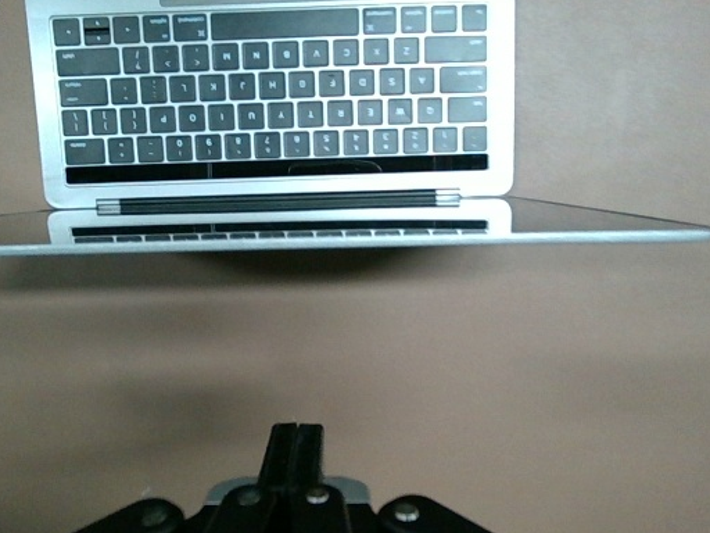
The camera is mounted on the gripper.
[request] Let me know the depth of the surface at (203, 58).
[reply] approx. 32.7 cm
[request] the surface at (649, 39) or the surface at (300, 497) nearer to camera
[reply] the surface at (300, 497)
[request] In this picture, how far from the camera is the laptop at (279, 79)?
[reply] approx. 33.0 cm
[request] please estimate depth for the surface at (352, 128)
[reply] approx. 33.8 cm
[request] Estimate depth: the surface at (599, 11).
[reply] approx. 33.8 cm
[request] Would you say the surface at (124, 393) sits under 20 cm away from the camera?
[reply] no
